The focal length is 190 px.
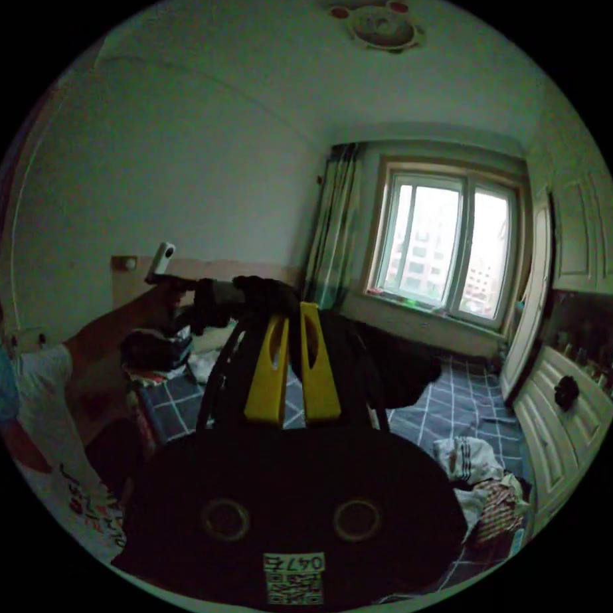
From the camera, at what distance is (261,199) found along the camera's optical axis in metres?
2.086

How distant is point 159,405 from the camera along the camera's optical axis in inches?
31.56

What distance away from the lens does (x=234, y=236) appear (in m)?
2.004

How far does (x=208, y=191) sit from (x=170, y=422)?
2067 mm

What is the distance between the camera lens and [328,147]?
255.2 centimetres

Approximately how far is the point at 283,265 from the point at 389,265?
65.71 inches

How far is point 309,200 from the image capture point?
2677mm

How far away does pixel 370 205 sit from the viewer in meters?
2.513

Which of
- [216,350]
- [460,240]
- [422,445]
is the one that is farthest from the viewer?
[460,240]

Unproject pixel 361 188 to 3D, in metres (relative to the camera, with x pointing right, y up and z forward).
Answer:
(0.886, 1.885, 2.555)

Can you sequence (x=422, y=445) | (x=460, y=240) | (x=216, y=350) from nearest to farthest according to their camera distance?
(x=422, y=445) < (x=216, y=350) < (x=460, y=240)

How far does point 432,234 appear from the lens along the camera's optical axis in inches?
90.80

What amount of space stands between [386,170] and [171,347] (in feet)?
11.408

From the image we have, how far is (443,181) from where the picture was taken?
199.1 cm

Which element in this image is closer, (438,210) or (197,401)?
(197,401)

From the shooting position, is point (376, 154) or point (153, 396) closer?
point (153, 396)

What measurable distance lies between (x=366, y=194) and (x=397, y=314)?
1897 millimetres

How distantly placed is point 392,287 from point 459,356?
4.761 ft

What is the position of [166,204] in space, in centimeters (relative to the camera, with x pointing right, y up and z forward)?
(-136.1, 99.3, 133.7)

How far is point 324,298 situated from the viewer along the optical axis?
2750mm

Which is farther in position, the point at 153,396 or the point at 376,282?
the point at 376,282

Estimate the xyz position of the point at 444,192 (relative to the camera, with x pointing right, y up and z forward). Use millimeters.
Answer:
(2138, 1754, 2075)

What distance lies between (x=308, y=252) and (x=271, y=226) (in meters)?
0.842
